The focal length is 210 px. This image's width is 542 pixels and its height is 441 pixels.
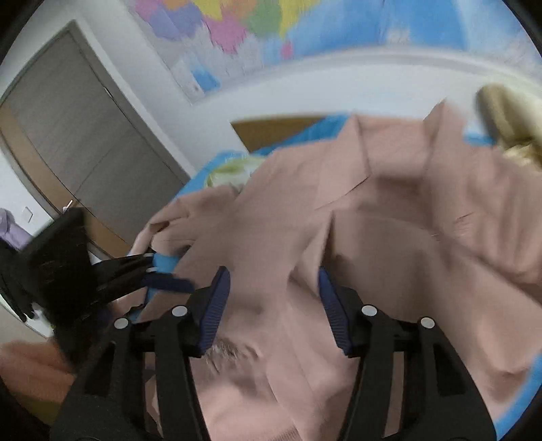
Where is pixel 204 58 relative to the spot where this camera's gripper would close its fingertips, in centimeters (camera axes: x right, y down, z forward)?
(-16.0, -42.1, 23.6)

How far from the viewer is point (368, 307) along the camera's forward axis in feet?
0.232

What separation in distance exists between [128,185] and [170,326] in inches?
56.34

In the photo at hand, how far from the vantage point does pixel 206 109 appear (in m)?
0.568

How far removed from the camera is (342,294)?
84 millimetres

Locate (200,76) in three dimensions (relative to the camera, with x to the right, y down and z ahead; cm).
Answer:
(-18.9, -38.6, 43.5)

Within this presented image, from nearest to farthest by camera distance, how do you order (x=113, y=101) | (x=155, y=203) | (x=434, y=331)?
1. (x=434, y=331)
2. (x=113, y=101)
3. (x=155, y=203)

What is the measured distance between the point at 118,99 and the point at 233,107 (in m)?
1.077

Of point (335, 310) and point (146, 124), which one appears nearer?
point (335, 310)

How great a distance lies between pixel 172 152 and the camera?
1.230m

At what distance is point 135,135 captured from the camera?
3.486ft

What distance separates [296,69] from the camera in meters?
0.274

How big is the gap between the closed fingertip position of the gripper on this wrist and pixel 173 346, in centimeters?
8.4

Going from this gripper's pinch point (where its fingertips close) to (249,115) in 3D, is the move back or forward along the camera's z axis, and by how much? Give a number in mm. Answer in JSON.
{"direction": "forward", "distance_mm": 334}

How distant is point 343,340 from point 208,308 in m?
0.055

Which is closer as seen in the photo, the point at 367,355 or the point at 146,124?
the point at 367,355

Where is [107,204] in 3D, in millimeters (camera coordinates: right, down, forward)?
(-1074, -108, 1045)

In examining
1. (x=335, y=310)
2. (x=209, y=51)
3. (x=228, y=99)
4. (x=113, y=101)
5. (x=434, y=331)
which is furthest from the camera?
(x=113, y=101)

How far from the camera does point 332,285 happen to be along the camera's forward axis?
9.3 cm

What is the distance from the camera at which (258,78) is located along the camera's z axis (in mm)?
342

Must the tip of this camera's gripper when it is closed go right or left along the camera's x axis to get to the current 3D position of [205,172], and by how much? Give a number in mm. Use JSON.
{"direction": "left", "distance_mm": 169}

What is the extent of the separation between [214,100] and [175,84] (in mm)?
212

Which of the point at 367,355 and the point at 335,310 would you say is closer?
the point at 367,355

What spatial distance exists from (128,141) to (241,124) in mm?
1024

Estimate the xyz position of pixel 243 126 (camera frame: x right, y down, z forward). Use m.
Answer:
(-0.076, -0.254, 0.522)

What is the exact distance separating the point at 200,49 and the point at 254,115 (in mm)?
225

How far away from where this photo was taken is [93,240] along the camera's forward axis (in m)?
1.012
